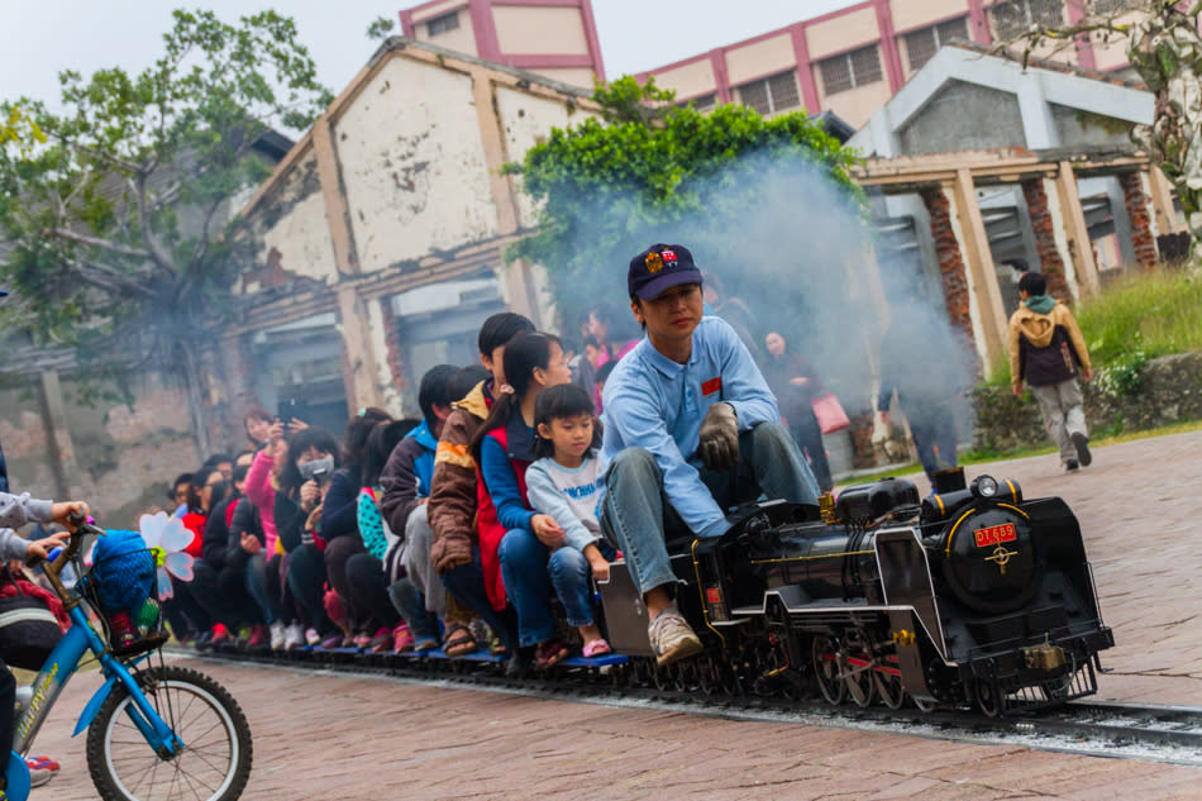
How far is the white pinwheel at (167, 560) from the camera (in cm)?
568.8
